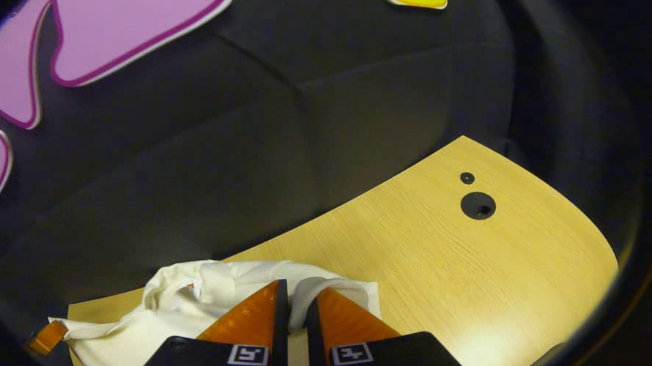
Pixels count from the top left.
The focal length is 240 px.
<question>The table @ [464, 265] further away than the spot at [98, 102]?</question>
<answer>Yes.</answer>
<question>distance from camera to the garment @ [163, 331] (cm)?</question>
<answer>20.7 centimeters.</answer>
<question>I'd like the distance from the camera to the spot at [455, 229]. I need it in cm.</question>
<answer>29.2 centimeters.</answer>
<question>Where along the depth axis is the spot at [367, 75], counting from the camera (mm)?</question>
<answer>249 millimeters.</answer>
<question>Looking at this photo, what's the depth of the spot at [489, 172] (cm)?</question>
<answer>34.9 centimeters.</answer>
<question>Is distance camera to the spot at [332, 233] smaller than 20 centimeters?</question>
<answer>No.</answer>
